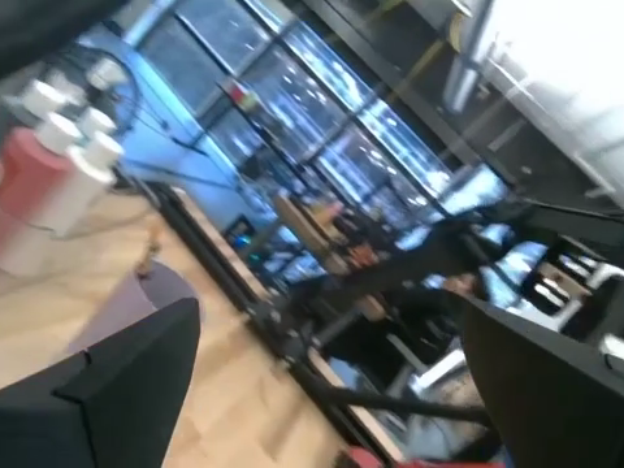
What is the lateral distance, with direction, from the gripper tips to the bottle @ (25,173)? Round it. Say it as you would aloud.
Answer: twenty-three centimetres to the left
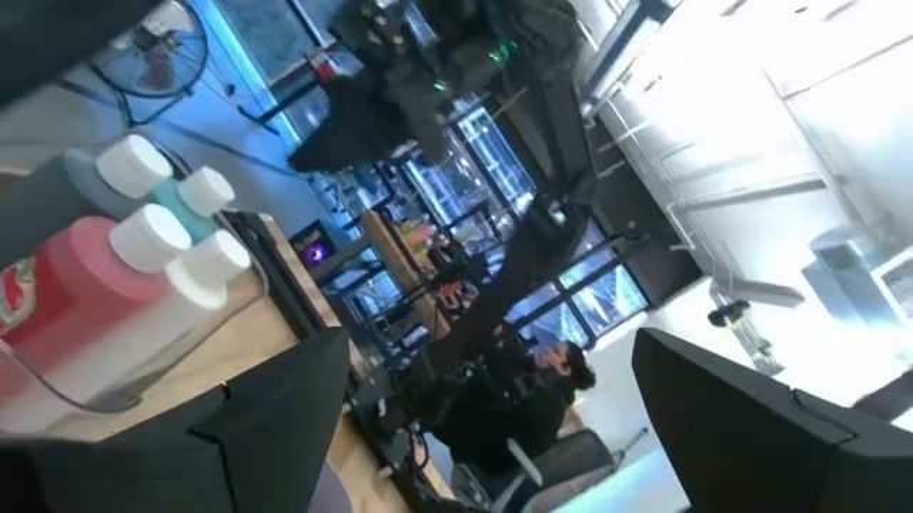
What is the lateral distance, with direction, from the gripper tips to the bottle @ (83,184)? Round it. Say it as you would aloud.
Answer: twenty centimetres to the left
